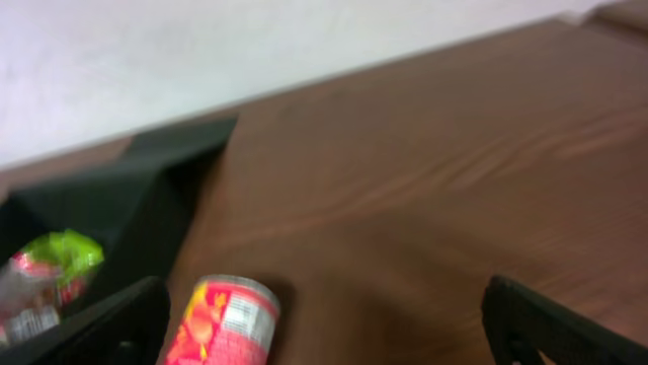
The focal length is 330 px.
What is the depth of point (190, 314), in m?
0.237
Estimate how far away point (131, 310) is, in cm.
7.7
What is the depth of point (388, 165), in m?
0.417
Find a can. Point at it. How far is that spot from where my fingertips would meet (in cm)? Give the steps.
Where the fingertips would meet: at (320, 302), depth ≈ 9.5 cm
Can: at (226, 330), depth ≈ 22.1 cm
Forward = object depth − fingertip depth = 22.1 − 9.5 = 12.6 cm
Right of the fingertips ≈ -6.4 cm
Down from the fingertips ≈ 6.5 cm
Straight-line distance = √(forward² + right² + down²) = √(12.6² + (-6.4)² + 6.5²) = 15.6 cm
